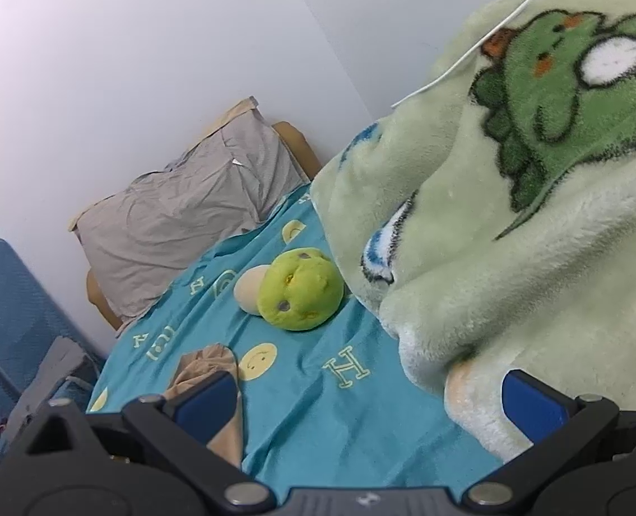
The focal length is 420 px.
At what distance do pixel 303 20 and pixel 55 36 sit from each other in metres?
0.862

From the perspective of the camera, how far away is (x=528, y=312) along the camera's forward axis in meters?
0.165

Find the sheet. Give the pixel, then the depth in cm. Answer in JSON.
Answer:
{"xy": [319, 404], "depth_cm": 43.8}

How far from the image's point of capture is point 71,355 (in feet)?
3.794

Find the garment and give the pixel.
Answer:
(207, 370)

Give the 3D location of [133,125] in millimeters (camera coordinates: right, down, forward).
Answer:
(-606, -426, 1206)

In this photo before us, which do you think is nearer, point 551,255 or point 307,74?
point 551,255

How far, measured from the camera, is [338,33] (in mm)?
1162

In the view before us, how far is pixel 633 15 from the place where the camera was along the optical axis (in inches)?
6.34

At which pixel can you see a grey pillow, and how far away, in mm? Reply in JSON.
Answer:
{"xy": [184, 224], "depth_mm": 1112}

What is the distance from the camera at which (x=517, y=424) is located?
0.107m

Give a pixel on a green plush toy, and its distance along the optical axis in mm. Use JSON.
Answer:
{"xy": [302, 292], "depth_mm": 569}

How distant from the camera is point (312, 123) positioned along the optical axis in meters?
1.339

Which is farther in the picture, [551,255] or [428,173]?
[428,173]

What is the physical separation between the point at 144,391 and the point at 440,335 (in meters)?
0.644

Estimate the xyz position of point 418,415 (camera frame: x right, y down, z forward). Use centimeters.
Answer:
(9.2, 14.8, 36.3)

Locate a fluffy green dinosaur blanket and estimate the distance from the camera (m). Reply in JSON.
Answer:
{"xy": [614, 197], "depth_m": 0.121}

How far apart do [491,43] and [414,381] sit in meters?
0.270

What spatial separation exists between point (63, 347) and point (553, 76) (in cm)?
149.5

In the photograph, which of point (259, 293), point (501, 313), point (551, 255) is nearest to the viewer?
point (551, 255)

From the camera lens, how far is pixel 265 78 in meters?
1.264

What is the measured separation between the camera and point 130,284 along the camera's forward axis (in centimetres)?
111.5
